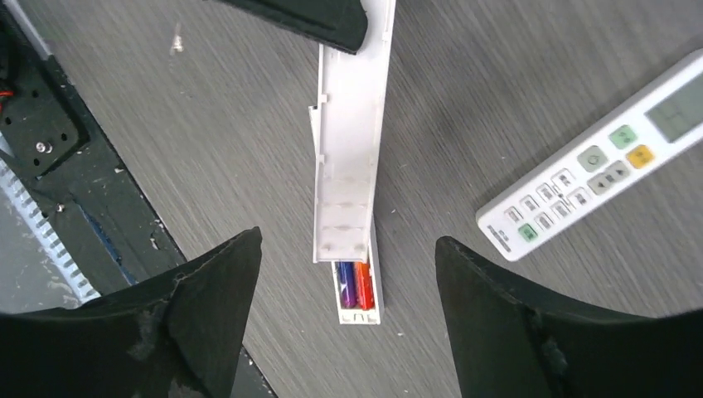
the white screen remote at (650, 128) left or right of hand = right
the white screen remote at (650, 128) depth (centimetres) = 18.8
